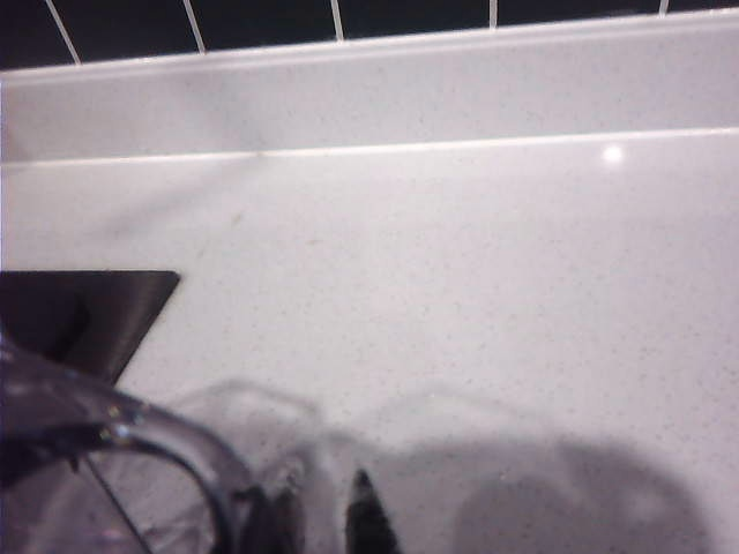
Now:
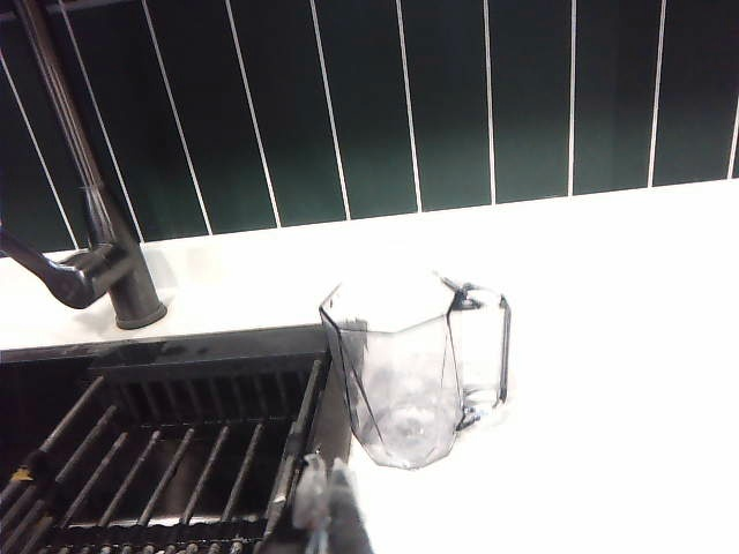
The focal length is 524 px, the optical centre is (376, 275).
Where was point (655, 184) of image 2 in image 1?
out of view
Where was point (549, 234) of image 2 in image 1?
[600, 101]
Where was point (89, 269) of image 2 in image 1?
out of view
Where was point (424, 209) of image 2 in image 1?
[347, 33]
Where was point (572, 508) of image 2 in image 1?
out of view
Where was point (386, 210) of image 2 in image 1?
[271, 33]
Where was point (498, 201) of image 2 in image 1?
[501, 20]
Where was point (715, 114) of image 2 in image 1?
out of view
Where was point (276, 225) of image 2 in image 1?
[71, 57]
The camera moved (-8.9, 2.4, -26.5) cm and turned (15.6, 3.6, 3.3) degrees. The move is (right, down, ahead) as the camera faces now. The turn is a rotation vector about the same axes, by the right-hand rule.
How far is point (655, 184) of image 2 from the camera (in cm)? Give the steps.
In image 1: out of view, so can't triangulate
Depth ≈ 53.3 cm
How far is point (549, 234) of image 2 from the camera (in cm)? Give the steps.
In image 1: (600, 101)
Lens distortion: small
Corrected for the turn = (600, 101) rotated by (-15.6, -3.6, -3.3) degrees = (546, 241)
Shift in y = 241 − 234 = 7 px, too small to triangulate
Depth ≈ 54.8 cm
